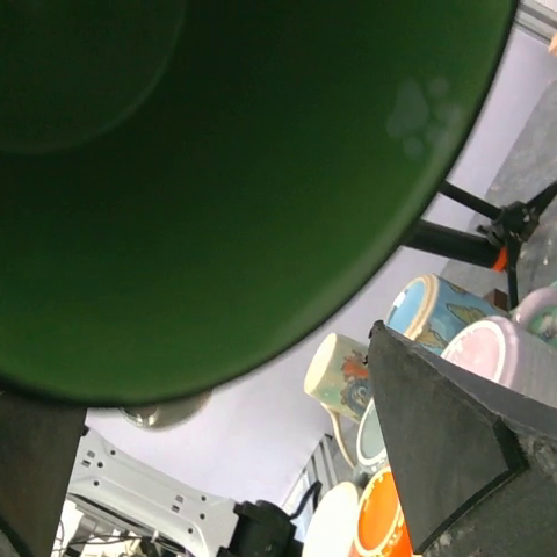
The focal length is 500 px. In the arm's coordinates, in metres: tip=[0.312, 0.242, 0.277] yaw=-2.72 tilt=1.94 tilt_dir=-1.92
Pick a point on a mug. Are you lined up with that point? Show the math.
Mug: pixel (496, 351)
Where the gripper would land, going straight down: right of the image
Error right in the image ≈ 0.051 m, ignoring height (the point only appears left of the landing spot because of the viewpoint)
Error up in the image ≈ 0.187 m
Image right, in the arm's axes = (cos(yaw), sin(yaw)) = (cos(-2.72), sin(-2.72)) = (-0.912, -0.409)
Image up, in the arm's axes = (-sin(yaw), cos(yaw)) = (0.409, -0.912)
Move = error right × image right + error up × image up = 0.051 × (-0.912, -0.409) + 0.187 × (0.409, -0.912) = (0.030, -0.191) m
Goal = tip + move = (0.312, 0.242) + (0.030, -0.191) = (0.342, 0.051) m
Distance to move = √(0.030² + (-0.191)²) = 0.193 m
Lined up (within 0.02 m)? 0.193 ≥ 0.02, so no
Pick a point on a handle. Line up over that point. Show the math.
Handle: pixel (543, 301)
Where the gripper would land, going straight down: right of the image
Error right in the image ≈ 0.099 m, ignoring height (the point only appears left of the landing spot because of the viewpoint)
Error up in the image ≈ 0.198 m
Image right, in the arm's axes = (cos(yaw), sin(yaw)) = (cos(-2.72), sin(-2.72)) = (-0.912, -0.409)
Image up, in the arm's axes = (-sin(yaw), cos(yaw)) = (0.409, -0.912)
Move = error right × image right + error up × image up = 0.099 × (-0.912, -0.409) + 0.198 × (0.409, -0.912) = (-0.009, -0.221) m
Goal = tip + move = (0.312, 0.242) + (-0.009, -0.221) = (0.303, 0.021) m
Distance to move = √((-0.009)² + (-0.221)²) = 0.221 m
Lined up already (within 0.02 m)? 0.221 ≥ 0.02, so no
